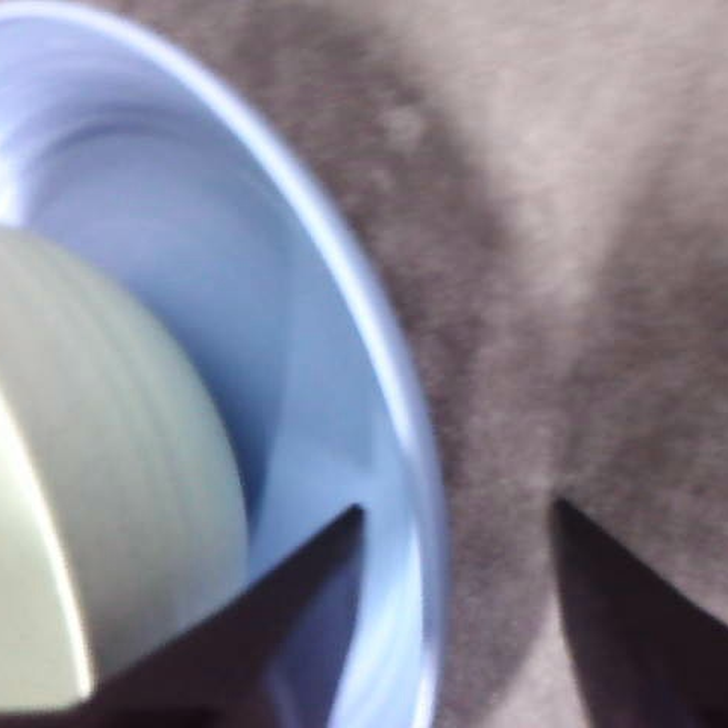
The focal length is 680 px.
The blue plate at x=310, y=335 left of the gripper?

yes

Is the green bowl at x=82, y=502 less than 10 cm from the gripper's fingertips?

yes

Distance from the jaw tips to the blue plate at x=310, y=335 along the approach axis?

roughly 0.6 in

